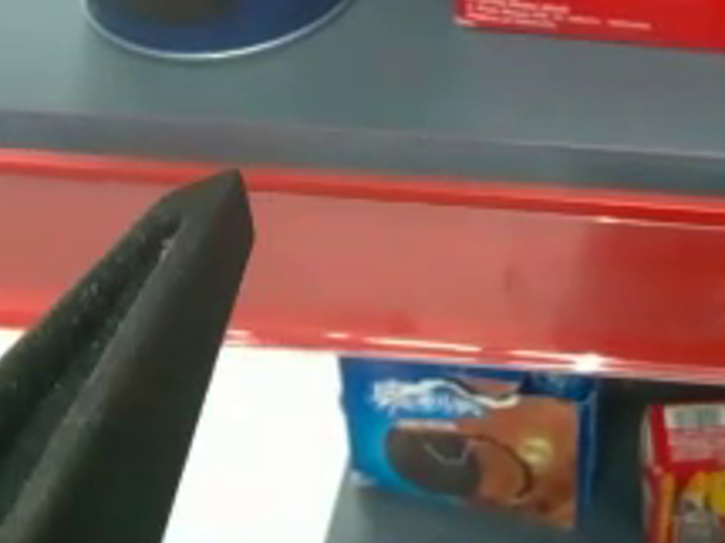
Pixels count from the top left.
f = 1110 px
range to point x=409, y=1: 0.253 meters
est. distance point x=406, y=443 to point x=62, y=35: 0.384 meters
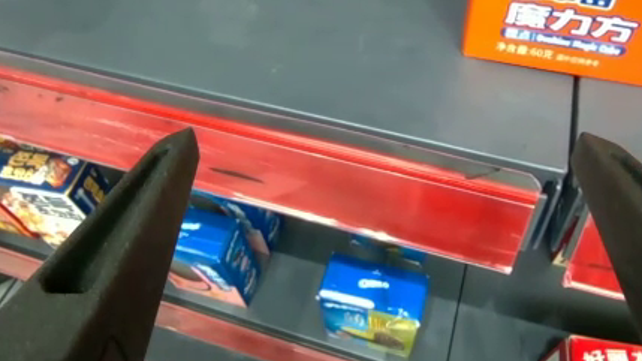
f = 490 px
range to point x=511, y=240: 0.201 meters
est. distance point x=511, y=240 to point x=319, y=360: 0.431 meters
